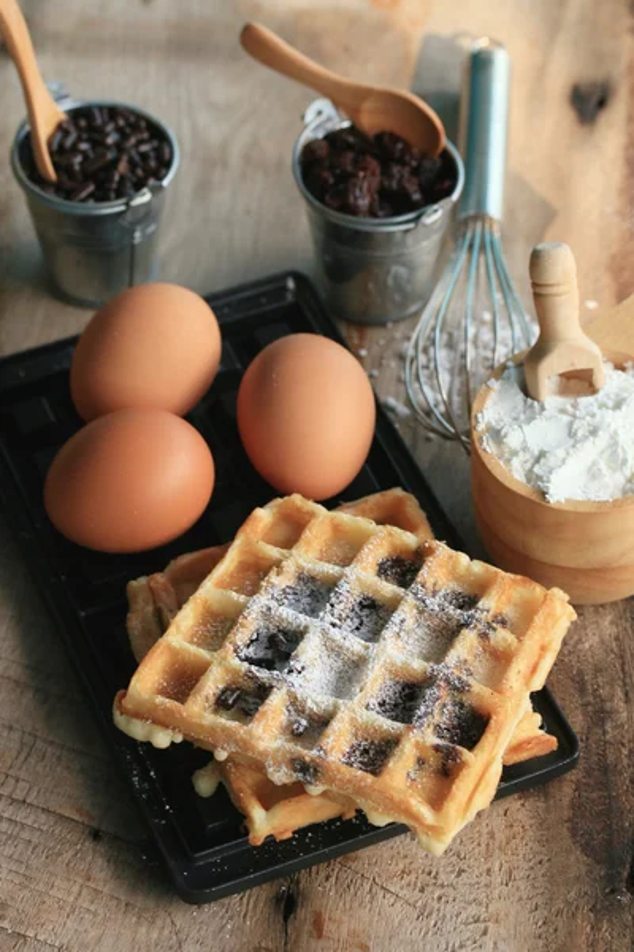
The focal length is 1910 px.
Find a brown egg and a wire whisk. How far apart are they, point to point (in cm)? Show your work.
Brown egg: at (129, 481), depth: about 63.7 cm
Wire whisk: at (473, 268), depth: about 77.3 cm
Offset in the image plane: about 15.2 cm
Depth offset = 77.3 - 63.7 = 13.6 cm
Total distance = sqrt(offset in the image plane^2 + depth offset^2) = sqrt(15.2^2 + 13.6^2) = 20.4 cm
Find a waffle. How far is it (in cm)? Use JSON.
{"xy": [354, 665], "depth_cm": 60.7}
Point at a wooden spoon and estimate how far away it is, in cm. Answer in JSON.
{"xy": [351, 94], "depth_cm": 74.5}
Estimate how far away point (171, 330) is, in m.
0.67
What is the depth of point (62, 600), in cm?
66.0
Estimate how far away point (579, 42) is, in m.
0.89
